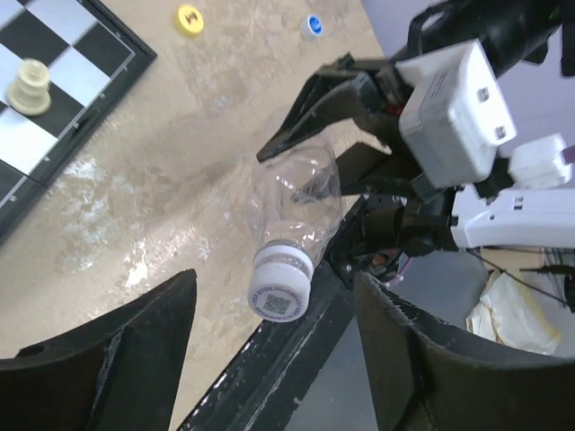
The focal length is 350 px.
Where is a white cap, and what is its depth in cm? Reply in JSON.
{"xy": [280, 285], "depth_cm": 16.4}
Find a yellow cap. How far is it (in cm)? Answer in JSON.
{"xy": [189, 18], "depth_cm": 36.5}
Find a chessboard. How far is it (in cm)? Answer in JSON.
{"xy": [94, 58], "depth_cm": 29.2}
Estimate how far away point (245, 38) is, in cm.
42.5
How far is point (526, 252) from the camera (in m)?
0.765
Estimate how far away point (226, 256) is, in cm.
38.6
